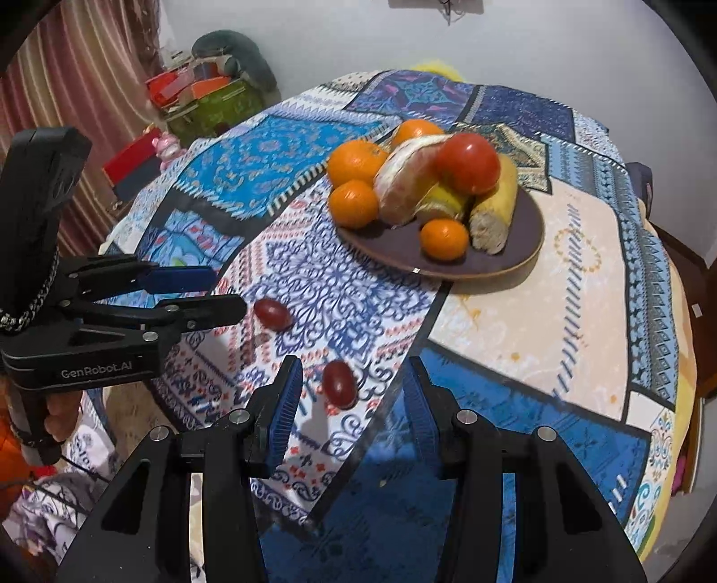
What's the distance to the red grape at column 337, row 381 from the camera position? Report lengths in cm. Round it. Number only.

15

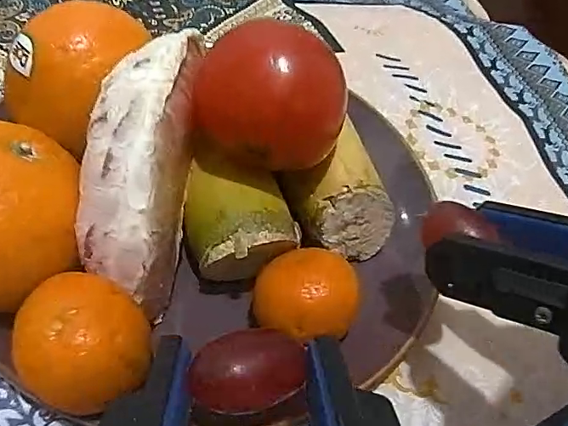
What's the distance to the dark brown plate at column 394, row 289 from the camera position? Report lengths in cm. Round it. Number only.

18

